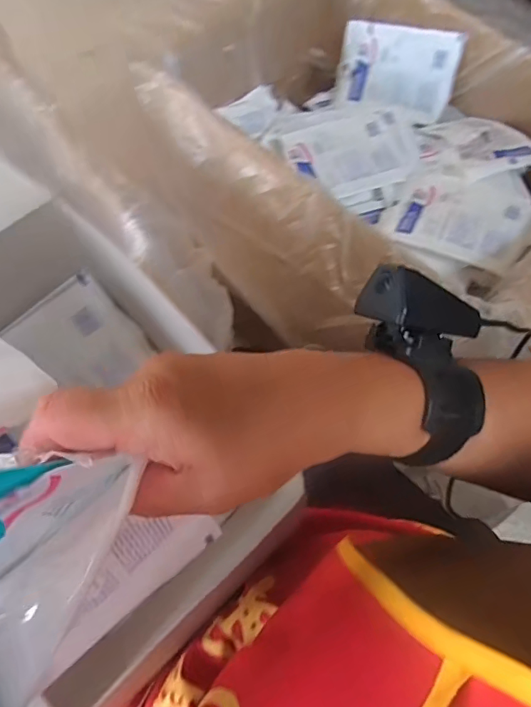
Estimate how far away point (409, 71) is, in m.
0.81
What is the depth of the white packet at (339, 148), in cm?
75.2
